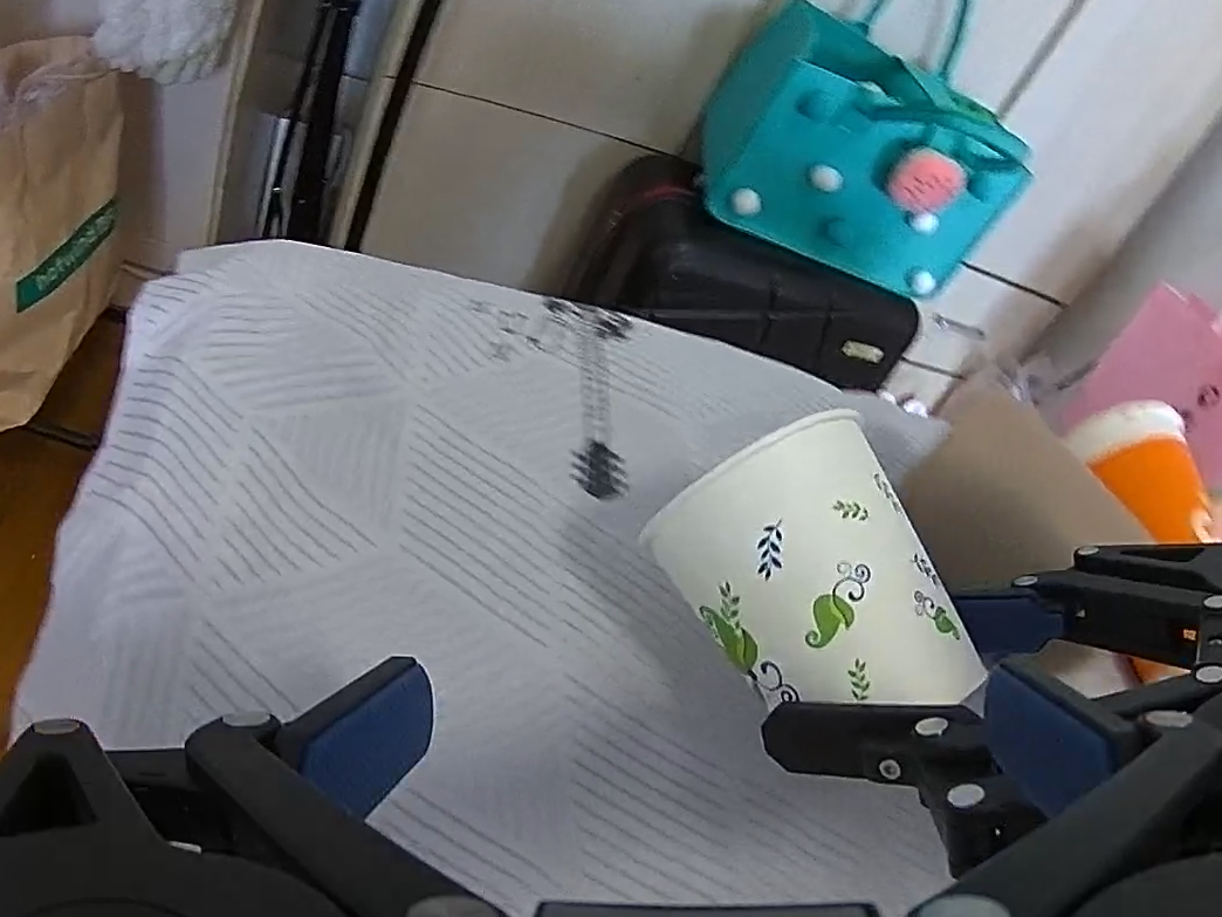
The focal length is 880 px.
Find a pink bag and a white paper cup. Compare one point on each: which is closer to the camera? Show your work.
Pink bag: pixel (1181, 354), depth ≈ 98.3 cm
White paper cup: pixel (797, 555), depth ≈ 20.4 cm
Comparison: 20.4 < 98.3
Closer: white paper cup
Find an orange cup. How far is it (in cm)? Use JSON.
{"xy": [1135, 450], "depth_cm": 37.9}
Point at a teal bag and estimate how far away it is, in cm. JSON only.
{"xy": [843, 154], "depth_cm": 75.7}
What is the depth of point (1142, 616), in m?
0.21
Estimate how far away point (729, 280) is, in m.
0.81
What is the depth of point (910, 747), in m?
0.17
